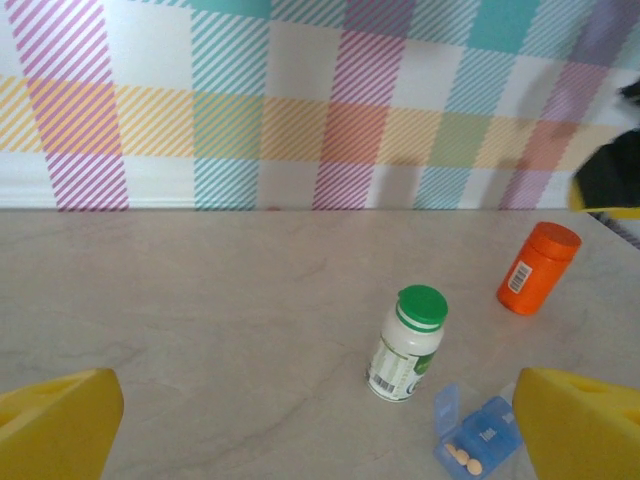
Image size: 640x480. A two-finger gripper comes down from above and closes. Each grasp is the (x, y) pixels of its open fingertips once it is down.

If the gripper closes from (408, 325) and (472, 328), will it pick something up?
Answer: No

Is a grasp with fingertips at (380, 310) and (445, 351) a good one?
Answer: Yes

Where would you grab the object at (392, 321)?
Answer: [[373, 311], [452, 349]]

